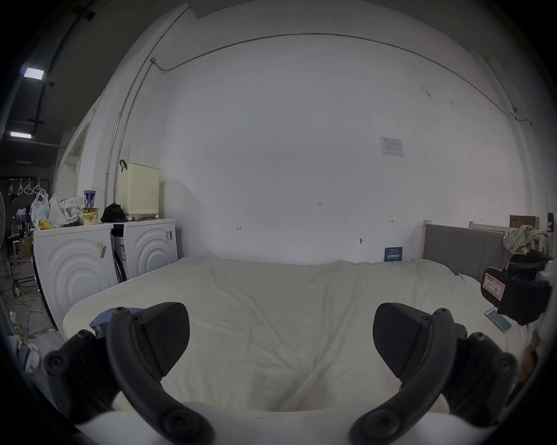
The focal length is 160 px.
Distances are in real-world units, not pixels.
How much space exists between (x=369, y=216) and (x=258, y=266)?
0.922 metres

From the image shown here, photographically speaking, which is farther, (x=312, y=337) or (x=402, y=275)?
(x=402, y=275)

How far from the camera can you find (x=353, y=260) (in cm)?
119.7

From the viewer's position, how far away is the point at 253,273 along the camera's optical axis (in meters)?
0.984

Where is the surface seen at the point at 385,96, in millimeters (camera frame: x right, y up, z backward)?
(1029, 1222, -1050)

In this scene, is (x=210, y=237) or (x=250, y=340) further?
(x=210, y=237)

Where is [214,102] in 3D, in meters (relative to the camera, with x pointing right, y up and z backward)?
(-0.665, 1.246, -1.331)

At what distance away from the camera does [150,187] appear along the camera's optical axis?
47.28 inches

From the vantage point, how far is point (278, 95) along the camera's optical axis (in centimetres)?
122.4

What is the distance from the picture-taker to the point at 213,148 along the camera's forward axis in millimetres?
1351

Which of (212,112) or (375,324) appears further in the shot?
(212,112)

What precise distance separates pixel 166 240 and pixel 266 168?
1.031 m

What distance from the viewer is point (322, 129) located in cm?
118.8

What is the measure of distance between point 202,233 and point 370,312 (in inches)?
54.87

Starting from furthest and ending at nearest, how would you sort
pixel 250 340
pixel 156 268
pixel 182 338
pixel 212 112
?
1. pixel 212 112
2. pixel 156 268
3. pixel 250 340
4. pixel 182 338

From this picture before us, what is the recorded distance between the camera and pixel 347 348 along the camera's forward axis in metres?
0.357

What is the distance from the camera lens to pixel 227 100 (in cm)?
130.6

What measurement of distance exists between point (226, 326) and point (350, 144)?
4.663 ft

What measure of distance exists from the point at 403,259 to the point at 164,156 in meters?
2.578

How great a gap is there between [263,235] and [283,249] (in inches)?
7.66

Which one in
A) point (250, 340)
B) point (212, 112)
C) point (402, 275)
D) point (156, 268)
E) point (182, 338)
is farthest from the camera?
point (212, 112)

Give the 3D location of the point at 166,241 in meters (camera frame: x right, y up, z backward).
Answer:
(-0.944, -0.154, -1.187)

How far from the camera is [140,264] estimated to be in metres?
0.881
